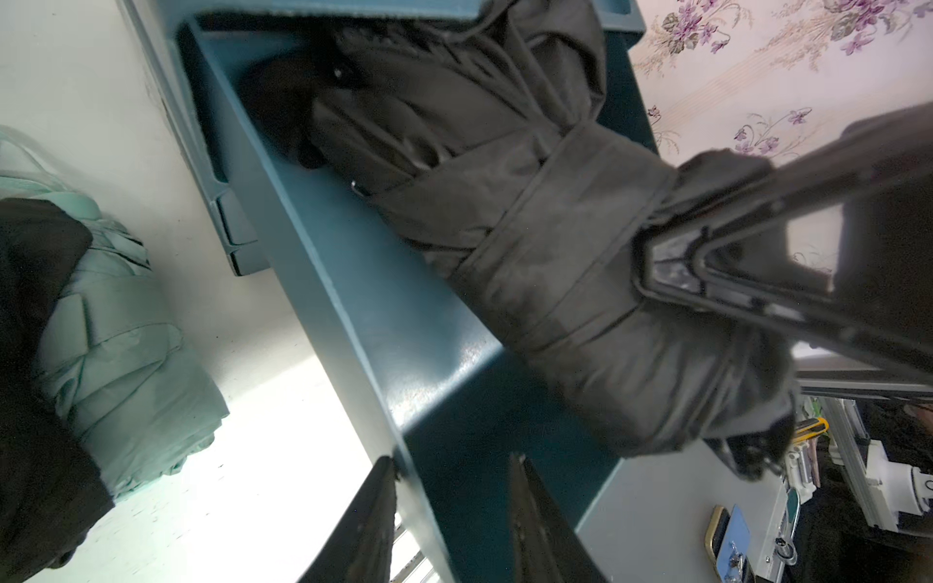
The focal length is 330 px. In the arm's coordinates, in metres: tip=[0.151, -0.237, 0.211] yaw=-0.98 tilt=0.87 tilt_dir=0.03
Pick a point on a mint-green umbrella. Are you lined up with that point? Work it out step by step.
Mint-green umbrella: pixel (125, 327)
Where the gripper would land, going straight down: (326, 408)
Gap right in the image ≈ -0.115 m
Gap up in the image ≈ 0.049 m
Image right, in the arm's axes = (cos(yaw), sin(yaw)) = (cos(-0.98), sin(-0.98)) = (0.557, -0.830)
Image up, in the arm's axes = (-sin(yaw), cos(yaw)) = (0.830, 0.557)
Move = gap right × image right + gap up × image up = -0.115 × (0.557, -0.830) + 0.049 × (0.830, 0.557) = (-0.023, 0.123) m
New position = tip + move = (0.151, -0.237) + (-0.023, 0.123) = (0.128, -0.114) m
Length of the move = √((-0.023)² + 0.123²) = 0.125 m
Lined up (within 0.02 m)? 0.125 ≥ 0.02, so no
